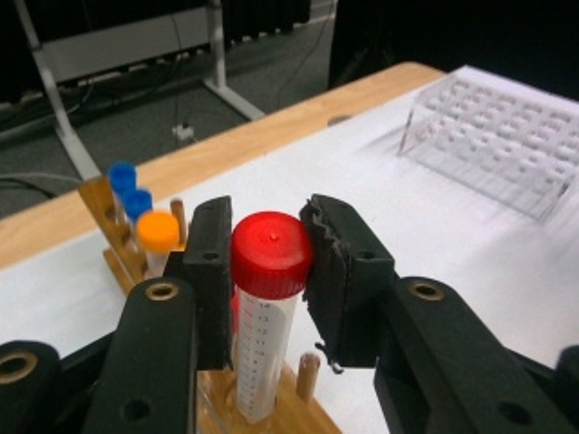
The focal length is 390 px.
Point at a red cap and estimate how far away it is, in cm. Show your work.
Position in the image: (272, 255)
Endpoints: (272, 212), (272, 299)
Apparent size = 299 - 212 = 87 px
Real size ≈ 2.2 cm
Distance from the camera = focal length × real size / apparent size = 390 × 2.2 / 87 = 9.9 cm
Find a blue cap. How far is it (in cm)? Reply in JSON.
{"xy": [138, 201], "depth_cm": 22.2}
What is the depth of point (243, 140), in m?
0.52
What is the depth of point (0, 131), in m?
1.73
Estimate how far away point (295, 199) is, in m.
0.40
